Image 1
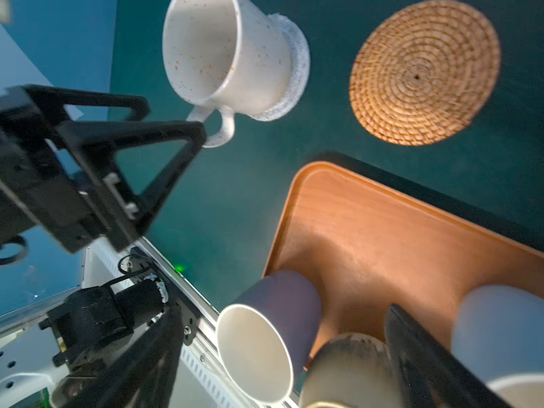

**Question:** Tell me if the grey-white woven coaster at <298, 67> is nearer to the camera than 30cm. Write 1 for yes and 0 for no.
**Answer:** 1

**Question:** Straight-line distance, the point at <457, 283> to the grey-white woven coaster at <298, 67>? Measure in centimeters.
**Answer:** 23.8

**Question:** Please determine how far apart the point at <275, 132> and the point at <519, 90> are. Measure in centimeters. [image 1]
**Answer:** 20.6

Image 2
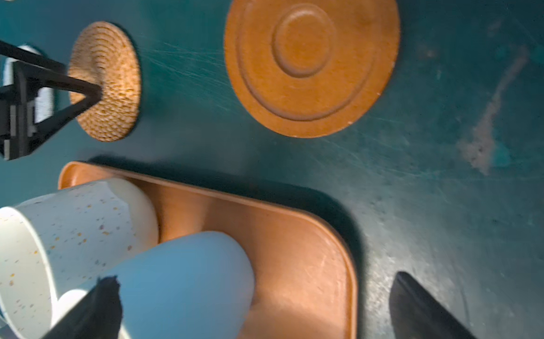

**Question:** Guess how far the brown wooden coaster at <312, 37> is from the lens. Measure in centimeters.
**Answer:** 18.1

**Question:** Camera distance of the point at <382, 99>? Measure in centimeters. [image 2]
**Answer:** 17.8

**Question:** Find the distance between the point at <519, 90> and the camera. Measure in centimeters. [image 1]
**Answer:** 15.3

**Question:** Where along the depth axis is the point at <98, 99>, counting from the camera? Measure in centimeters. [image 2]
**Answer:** 27.4

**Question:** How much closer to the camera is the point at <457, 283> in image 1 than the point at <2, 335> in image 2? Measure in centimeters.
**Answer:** 7.6

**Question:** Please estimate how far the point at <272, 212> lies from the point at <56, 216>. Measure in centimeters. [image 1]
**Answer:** 19.7

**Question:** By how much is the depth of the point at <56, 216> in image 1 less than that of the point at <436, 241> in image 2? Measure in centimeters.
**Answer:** 6.1

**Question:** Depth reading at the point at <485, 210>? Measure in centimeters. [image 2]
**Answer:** 16.9

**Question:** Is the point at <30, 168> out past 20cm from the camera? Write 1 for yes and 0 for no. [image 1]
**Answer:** 0

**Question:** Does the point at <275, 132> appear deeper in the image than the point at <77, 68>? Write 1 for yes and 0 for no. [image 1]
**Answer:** 0

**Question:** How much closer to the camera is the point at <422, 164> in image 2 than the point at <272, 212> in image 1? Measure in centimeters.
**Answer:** 10.7

